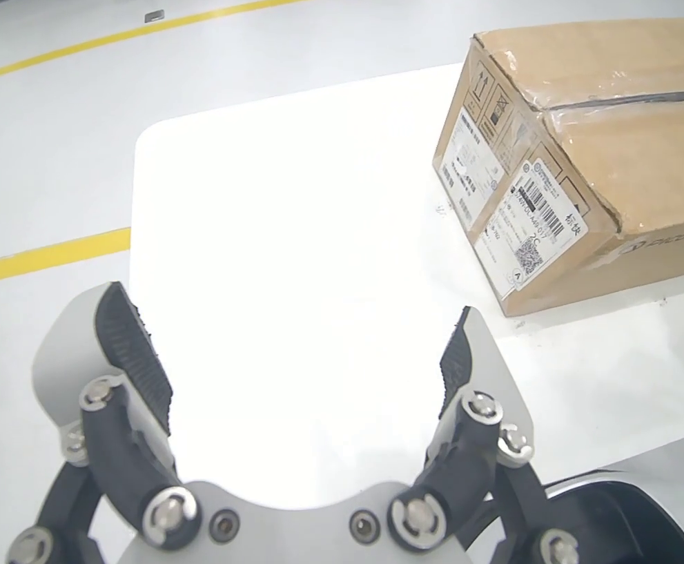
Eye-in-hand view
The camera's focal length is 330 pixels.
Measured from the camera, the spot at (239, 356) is 13.3in away.
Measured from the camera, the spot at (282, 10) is 64.1in away.
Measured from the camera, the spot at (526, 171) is 12.0in away.
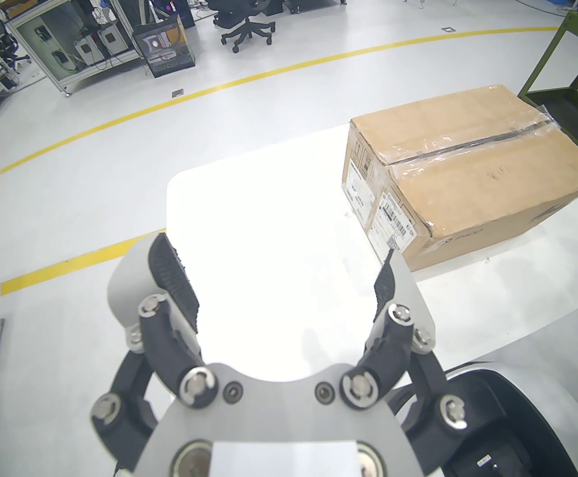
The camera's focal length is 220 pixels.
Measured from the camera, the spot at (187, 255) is 15.0in away.
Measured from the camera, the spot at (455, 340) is 11.3in away.
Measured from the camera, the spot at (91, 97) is 67.6in away.
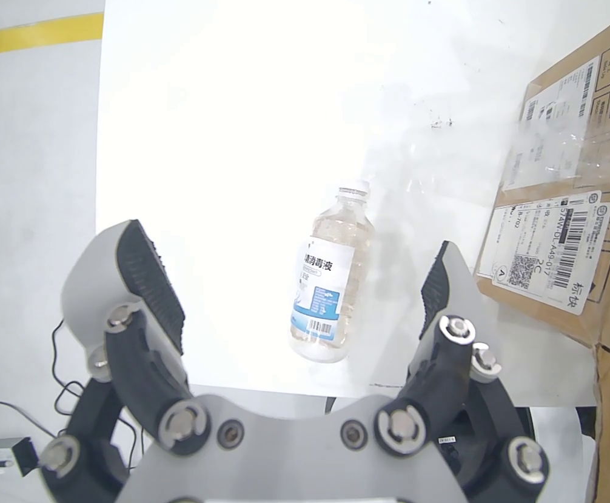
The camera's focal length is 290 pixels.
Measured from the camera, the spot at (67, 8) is 36.3in away.
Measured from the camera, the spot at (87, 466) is 2.6in away.
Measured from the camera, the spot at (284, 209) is 13.3in away.
